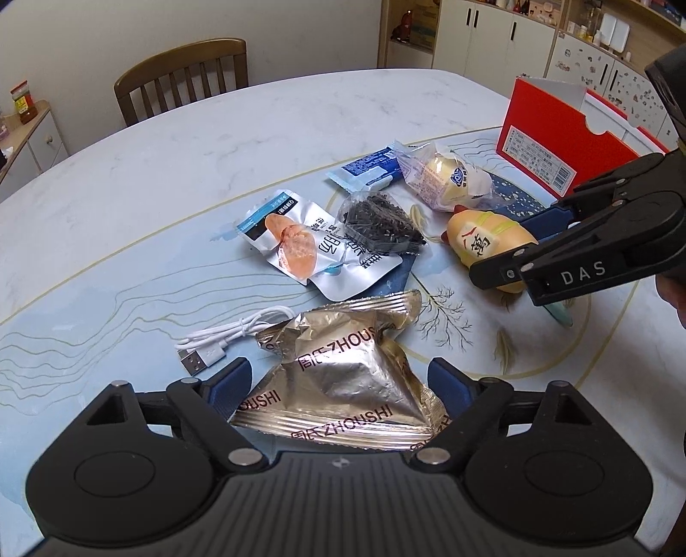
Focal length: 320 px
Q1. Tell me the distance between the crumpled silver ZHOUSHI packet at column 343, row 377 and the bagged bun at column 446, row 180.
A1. They're about 17.7 cm apart.

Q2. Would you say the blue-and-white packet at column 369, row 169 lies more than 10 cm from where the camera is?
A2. Yes

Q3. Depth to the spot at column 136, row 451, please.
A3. The camera is 5.2 cm from the spot at column 136, row 451.

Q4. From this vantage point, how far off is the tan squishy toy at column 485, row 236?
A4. About 18.6 cm from the camera.

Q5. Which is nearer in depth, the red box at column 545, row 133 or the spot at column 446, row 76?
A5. The red box at column 545, row 133 is nearer the lens.

